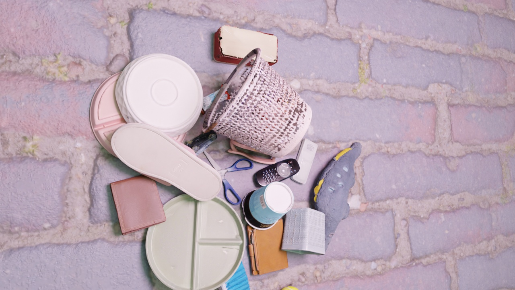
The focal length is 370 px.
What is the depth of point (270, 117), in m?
0.958
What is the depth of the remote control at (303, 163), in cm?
105.4
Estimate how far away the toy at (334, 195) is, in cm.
105.9
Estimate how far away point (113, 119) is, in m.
0.860
